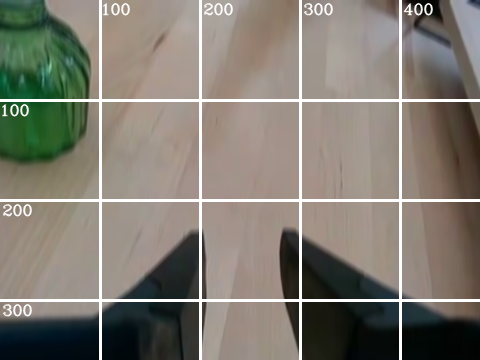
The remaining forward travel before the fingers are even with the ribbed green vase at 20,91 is 6.6 centimetres.
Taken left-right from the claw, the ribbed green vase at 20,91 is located 9.4 centimetres left.
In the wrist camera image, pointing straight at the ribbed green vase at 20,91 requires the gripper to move up.
